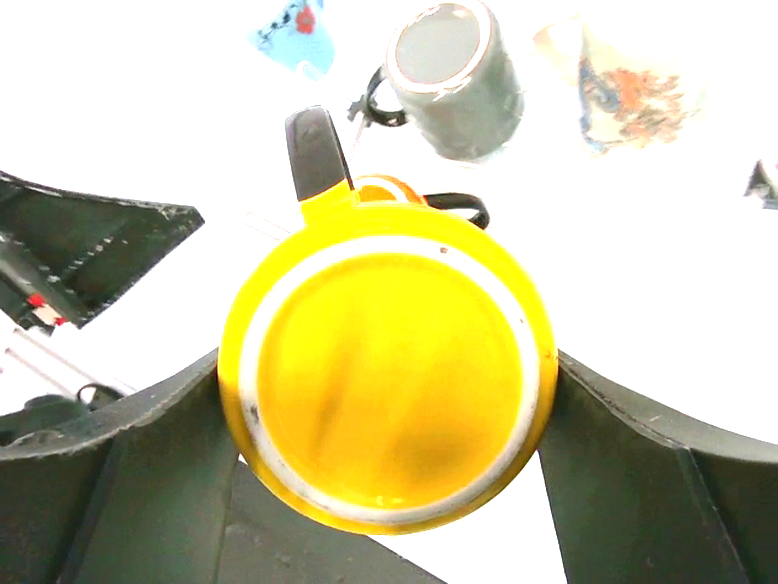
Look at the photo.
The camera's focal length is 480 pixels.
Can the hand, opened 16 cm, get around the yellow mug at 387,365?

yes

